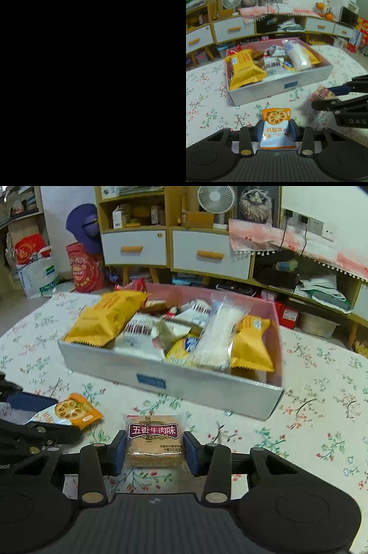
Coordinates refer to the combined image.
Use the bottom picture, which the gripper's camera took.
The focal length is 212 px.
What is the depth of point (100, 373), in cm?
24.1
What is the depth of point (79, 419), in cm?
18.1
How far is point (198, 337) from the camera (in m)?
0.248
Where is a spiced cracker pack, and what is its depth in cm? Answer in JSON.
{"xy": [154, 442], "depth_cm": 13.2}
